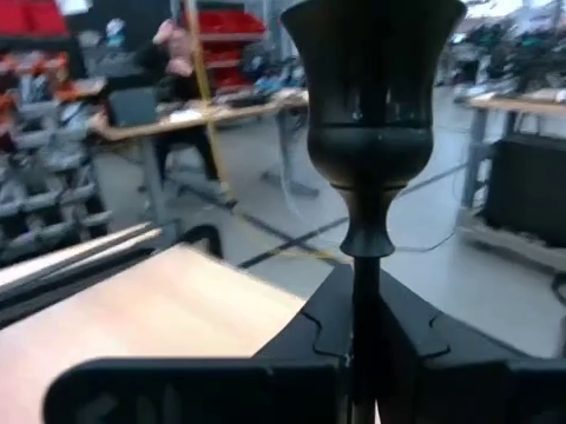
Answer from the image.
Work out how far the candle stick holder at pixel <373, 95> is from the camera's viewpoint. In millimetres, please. 73 mm.
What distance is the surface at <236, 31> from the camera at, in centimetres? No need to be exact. 496 cm.
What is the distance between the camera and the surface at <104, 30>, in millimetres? 4425 mm.
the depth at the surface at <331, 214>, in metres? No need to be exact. 2.81 m.
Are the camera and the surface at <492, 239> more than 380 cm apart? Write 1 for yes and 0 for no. 0
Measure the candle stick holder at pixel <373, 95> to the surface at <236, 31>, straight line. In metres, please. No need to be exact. 5.43 m.
